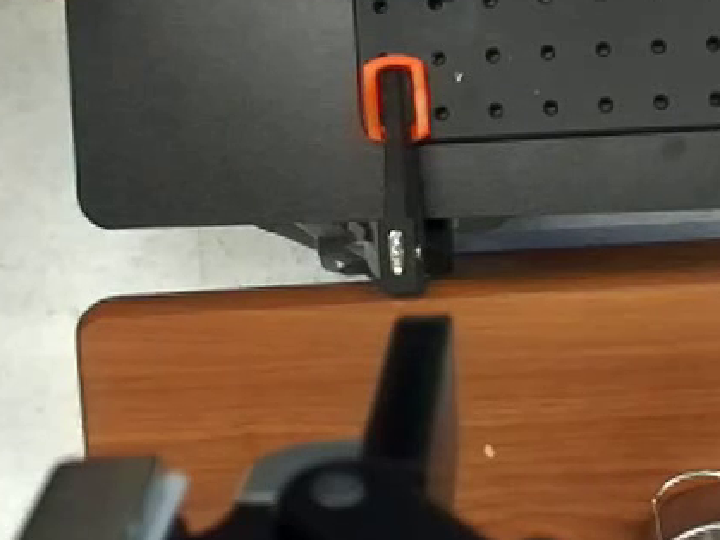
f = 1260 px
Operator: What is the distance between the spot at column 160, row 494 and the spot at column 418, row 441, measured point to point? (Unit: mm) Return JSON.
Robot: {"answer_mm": 25}
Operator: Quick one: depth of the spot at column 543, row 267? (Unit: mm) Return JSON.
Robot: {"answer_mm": 620}
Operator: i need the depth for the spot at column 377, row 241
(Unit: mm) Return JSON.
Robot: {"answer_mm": 592}
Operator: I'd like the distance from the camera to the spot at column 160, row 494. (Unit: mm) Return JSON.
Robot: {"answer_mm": 118}
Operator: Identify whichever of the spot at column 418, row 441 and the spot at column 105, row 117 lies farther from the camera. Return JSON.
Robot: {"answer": "spot at column 105, row 117"}
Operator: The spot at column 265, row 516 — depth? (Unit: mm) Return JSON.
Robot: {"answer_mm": 121}
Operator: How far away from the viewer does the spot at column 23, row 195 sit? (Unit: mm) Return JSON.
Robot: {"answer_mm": 1526}
